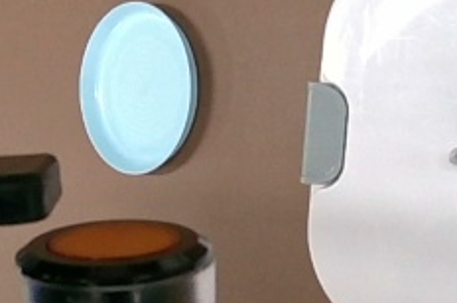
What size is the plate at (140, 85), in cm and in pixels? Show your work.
True span ~ 18.2 cm
Opposite edges: (137, 2), (137, 174)
Span in pixels = 174 - 2 = 172 px
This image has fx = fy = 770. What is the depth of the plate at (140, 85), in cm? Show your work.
Distance = focal length * true span / span in pixels = 770 * 18.2 / 172 = 81.5 cm
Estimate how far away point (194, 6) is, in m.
0.767
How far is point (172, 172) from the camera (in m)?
0.800
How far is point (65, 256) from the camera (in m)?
0.133
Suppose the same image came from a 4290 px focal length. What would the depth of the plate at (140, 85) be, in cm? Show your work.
Distance = focal length * true span / span in pixels = 4290 * 18.2 / 172 = 453.9 cm
